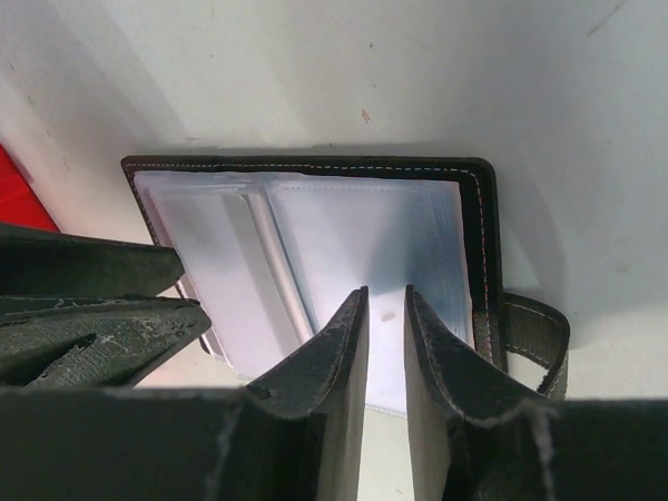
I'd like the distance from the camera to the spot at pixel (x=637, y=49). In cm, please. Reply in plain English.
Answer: The distance from the camera to the spot at pixel (x=637, y=49) is 8.9 centimeters.
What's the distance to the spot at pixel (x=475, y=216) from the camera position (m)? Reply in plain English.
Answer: Seen from the camera, the spot at pixel (x=475, y=216) lies at a depth of 0.125 meters.
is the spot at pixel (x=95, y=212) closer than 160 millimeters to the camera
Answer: nope
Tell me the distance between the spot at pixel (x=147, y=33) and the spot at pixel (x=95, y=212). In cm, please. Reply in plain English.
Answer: A straight line from the spot at pixel (x=147, y=33) to the spot at pixel (x=95, y=212) would be 11.9 centimeters long.
